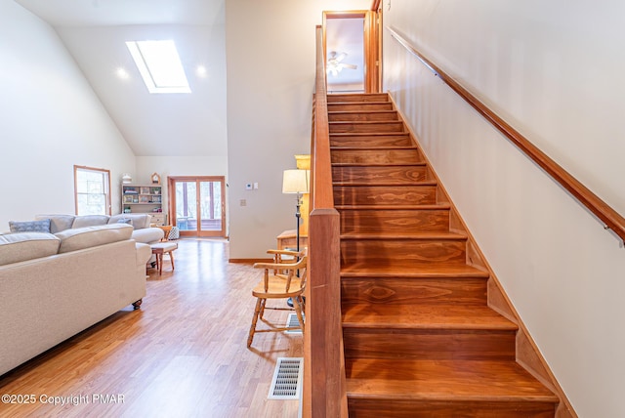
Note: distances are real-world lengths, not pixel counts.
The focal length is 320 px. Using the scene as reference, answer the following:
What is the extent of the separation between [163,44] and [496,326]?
8287 millimetres

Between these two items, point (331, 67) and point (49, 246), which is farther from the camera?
point (331, 67)

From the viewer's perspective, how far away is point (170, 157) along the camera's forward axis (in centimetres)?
955

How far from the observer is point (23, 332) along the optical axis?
6.72 feet

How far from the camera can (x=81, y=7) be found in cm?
585

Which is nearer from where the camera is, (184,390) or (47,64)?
(184,390)

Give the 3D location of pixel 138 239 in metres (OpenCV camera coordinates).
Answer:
(-2.90, 0.51, 5.24)

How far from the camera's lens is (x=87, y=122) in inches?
299

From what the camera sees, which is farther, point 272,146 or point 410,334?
point 272,146

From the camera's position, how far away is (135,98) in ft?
25.8

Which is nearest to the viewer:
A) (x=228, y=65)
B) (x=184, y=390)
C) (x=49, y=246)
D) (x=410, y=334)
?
(x=410, y=334)

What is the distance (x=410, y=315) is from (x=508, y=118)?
108 cm

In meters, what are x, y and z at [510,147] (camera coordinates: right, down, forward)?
(0.96, -0.30, 1.53)

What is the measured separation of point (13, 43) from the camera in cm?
575

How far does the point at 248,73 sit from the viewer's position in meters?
5.29

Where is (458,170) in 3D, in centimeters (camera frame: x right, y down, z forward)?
(98, -26, 211)

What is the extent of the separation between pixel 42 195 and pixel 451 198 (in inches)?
301

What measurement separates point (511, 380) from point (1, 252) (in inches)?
115

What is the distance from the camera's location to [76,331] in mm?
2494

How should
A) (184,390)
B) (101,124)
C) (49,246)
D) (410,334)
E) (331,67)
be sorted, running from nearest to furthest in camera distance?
(410,334)
(184,390)
(49,246)
(331,67)
(101,124)

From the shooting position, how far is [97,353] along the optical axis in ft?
7.87

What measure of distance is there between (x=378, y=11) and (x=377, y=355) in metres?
5.29

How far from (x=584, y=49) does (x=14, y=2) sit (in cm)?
850
